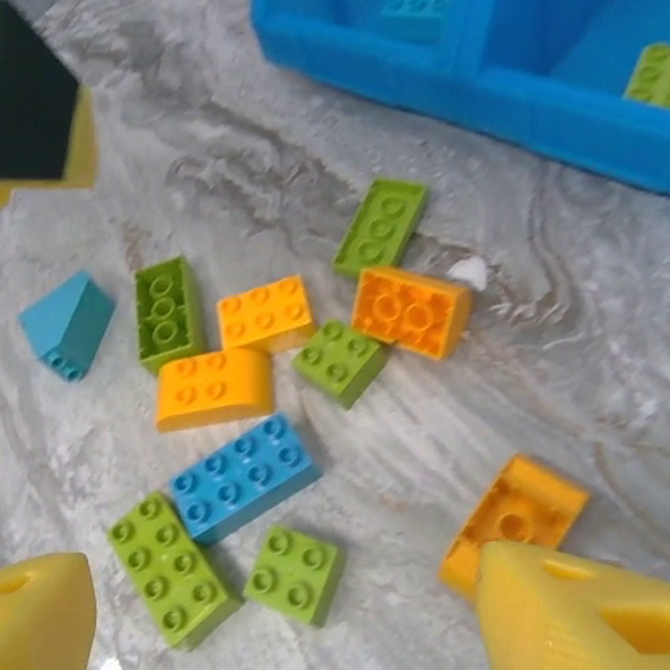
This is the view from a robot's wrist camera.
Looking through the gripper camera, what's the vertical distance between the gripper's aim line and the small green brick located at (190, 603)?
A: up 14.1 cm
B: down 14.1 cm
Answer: B: down 14.1 cm
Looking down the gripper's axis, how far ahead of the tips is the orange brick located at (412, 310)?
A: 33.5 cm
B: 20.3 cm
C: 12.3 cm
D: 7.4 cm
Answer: B: 20.3 cm
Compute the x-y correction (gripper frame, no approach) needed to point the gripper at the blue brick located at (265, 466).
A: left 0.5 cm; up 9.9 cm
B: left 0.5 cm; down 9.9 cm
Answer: B: left 0.5 cm; down 9.9 cm
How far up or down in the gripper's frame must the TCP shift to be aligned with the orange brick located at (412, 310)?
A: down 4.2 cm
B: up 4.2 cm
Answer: A: down 4.2 cm
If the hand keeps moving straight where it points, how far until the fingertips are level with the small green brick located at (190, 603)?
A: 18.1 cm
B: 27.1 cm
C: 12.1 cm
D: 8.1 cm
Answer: C: 12.1 cm
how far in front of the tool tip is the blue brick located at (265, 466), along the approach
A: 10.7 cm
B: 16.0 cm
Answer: B: 16.0 cm
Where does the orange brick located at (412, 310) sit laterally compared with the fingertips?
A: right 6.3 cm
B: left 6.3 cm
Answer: A: right 6.3 cm
